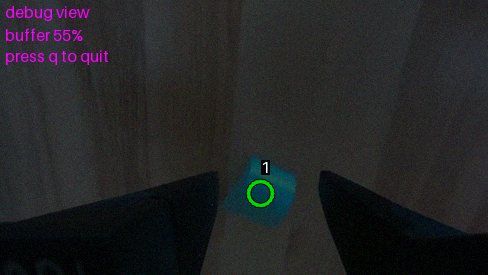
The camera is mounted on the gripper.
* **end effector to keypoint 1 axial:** 16 mm
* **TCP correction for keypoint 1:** Left by 3 mm, down by 15 mm
